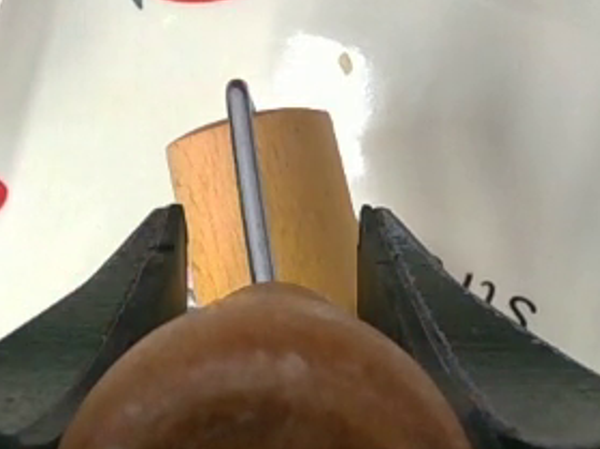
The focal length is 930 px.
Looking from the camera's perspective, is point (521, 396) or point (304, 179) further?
point (304, 179)

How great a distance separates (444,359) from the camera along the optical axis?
87 millimetres

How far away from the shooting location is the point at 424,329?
94 millimetres

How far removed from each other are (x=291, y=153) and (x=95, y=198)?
0.456ft

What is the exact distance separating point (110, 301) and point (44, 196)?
23.7 centimetres

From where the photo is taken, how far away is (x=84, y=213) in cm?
32.3

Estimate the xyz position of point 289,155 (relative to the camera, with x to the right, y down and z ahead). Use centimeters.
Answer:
(-0.2, -1.5, 20.0)

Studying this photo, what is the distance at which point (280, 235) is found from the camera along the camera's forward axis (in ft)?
0.637

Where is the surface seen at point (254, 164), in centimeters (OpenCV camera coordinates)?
(-0.9, -1.2, 18.1)

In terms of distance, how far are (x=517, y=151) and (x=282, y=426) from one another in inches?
8.47

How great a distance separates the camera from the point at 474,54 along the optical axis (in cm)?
27.2

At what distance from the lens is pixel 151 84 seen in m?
0.309

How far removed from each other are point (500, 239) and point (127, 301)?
0.625 ft

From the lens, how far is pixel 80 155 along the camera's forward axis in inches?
12.64

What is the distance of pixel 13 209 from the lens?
13.09 inches

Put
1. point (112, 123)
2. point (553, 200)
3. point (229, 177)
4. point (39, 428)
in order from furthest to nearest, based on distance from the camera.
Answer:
1. point (112, 123)
2. point (553, 200)
3. point (229, 177)
4. point (39, 428)

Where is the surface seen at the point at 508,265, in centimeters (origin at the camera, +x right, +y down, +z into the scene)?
(6.1, 1.1, 27.6)

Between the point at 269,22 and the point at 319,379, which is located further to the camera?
the point at 269,22

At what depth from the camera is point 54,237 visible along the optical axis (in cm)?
32.8

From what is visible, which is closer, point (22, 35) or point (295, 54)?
point (295, 54)

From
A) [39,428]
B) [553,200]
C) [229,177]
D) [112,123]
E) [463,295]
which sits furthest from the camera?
[112,123]

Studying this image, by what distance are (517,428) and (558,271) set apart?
21.4cm
